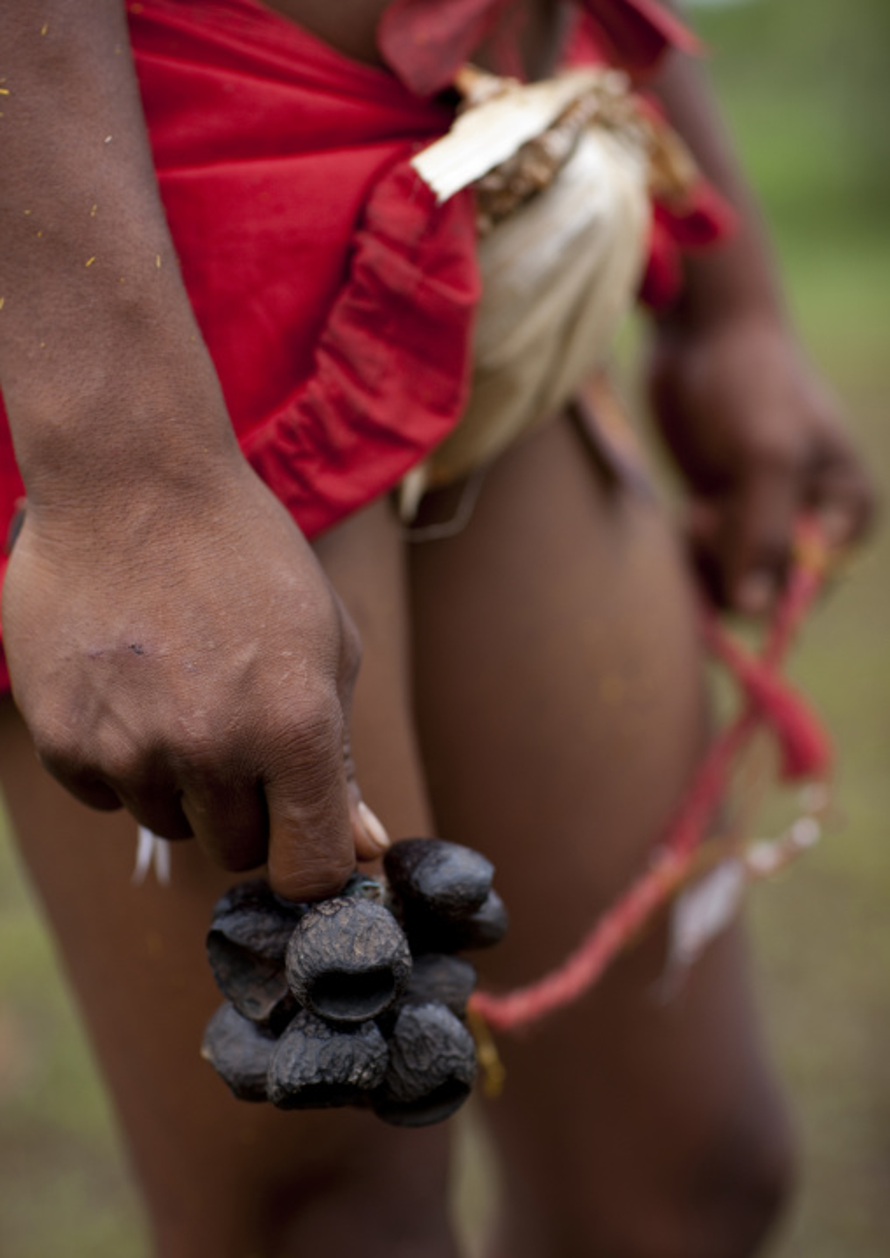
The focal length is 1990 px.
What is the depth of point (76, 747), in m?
0.581
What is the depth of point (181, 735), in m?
0.571
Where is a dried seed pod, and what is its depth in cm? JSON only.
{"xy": [253, 952], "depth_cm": 60.0}
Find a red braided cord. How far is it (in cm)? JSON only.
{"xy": [698, 794], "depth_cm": 82.1}
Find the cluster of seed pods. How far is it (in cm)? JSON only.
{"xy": [356, 987], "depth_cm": 57.8}
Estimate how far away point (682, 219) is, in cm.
83.7
